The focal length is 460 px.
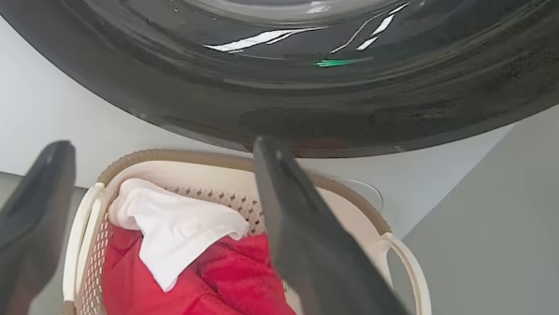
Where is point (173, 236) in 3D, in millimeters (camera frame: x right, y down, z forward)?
(-103, 79, 445)

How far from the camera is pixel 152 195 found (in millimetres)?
466

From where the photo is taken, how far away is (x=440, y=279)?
72.7 centimetres

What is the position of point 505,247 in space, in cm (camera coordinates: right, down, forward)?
(34.5, 13.7, 82.0)

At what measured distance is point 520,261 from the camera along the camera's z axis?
2.656 feet

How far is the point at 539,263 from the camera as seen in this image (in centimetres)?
82.4

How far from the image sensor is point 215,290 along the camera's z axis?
0.433 meters

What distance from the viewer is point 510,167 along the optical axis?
970mm

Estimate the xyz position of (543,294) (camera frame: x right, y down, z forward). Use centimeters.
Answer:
(37.7, 19.7, 77.8)

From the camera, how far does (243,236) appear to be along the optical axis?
474 mm

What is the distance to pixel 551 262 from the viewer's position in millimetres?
834

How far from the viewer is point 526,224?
0.876 metres
